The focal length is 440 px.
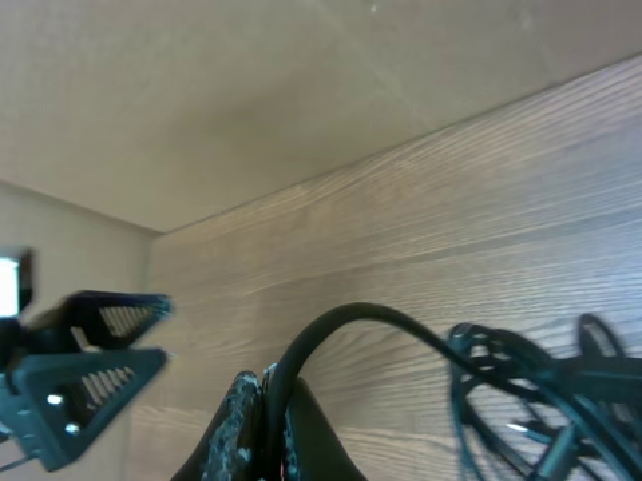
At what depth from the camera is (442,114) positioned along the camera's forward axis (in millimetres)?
560

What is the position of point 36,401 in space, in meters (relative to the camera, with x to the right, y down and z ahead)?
(-0.160, 0.091, 0.230)

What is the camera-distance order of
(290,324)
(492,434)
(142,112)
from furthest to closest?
(290,324)
(142,112)
(492,434)

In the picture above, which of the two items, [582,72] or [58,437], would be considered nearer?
[58,437]

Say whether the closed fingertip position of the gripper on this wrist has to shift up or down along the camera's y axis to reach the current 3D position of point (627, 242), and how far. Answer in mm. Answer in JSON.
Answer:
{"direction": "up", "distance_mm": 33}

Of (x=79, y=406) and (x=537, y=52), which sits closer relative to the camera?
(x=79, y=406)

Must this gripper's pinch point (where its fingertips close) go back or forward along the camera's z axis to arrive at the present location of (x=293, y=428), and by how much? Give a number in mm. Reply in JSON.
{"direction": "back", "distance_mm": 26}

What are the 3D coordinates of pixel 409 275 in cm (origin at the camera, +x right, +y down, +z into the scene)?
(11.2, 4.5, 56.9)

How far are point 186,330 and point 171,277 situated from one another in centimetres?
14.5

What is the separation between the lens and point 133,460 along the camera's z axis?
865 mm

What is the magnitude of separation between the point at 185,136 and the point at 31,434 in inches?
17.89

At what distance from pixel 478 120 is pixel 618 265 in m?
0.23

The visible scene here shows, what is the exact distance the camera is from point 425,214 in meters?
0.57

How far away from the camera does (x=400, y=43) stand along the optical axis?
0.45m

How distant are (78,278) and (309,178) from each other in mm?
565

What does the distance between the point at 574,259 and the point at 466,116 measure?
0.719 feet

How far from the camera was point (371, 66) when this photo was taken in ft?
1.56

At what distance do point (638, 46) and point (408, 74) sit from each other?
220 millimetres

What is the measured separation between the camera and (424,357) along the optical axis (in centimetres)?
53.0

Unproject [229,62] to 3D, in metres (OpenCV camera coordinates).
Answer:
(-0.101, -0.196, 0.467)

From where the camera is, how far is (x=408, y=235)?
58.3 centimetres

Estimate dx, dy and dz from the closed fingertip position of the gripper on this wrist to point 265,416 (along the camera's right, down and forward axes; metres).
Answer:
(-0.001, -0.003, -0.017)

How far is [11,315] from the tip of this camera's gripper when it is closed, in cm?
25.1

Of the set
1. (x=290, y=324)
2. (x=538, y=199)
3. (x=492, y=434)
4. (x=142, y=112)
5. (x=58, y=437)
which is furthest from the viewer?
(x=290, y=324)

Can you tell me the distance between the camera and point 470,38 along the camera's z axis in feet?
1.45

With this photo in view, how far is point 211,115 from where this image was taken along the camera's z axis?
21.96 inches

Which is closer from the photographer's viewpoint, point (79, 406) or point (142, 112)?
point (79, 406)
